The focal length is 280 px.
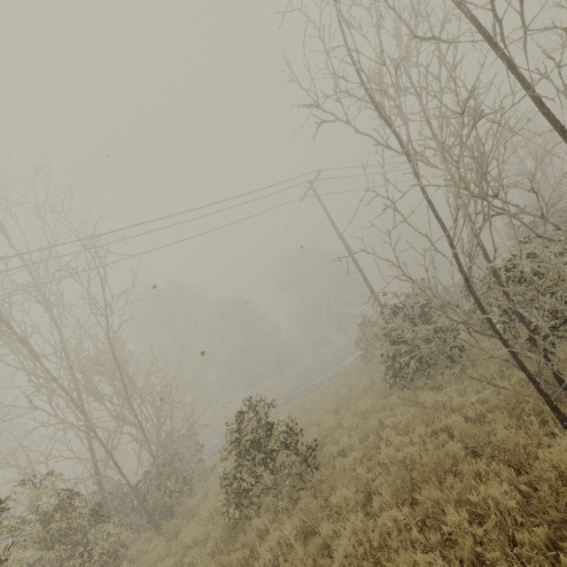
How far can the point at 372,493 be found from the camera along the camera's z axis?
6324mm

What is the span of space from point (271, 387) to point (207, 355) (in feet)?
29.2

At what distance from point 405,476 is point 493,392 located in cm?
381

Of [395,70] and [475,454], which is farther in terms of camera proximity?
[475,454]

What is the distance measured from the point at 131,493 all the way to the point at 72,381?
4.62 meters

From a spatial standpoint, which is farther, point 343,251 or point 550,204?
point 343,251

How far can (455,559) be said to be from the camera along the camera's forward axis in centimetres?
408

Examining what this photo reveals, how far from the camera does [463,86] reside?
242 inches

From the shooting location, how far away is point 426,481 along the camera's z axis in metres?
5.87

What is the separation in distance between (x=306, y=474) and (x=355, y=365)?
13.2 meters

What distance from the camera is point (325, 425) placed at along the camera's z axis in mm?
10984

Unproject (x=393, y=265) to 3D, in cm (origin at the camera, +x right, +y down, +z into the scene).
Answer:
(215, -35, 552)

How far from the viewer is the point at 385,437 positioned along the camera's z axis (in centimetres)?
782

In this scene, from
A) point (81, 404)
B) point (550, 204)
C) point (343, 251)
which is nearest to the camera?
point (81, 404)

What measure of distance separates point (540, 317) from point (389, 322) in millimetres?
6475

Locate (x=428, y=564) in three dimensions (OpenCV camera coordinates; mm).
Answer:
(2004, 3891, 3922)

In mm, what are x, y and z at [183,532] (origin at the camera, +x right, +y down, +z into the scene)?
(-3093, 7739, 8797)

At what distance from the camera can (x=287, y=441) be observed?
29.0ft

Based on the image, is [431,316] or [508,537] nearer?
[508,537]

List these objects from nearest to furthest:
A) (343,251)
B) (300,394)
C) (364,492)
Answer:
(364,492) < (300,394) < (343,251)

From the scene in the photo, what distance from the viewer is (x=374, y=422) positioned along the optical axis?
9.22 meters

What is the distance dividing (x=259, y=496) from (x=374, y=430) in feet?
12.5

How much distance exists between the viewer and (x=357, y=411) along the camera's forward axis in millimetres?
10961
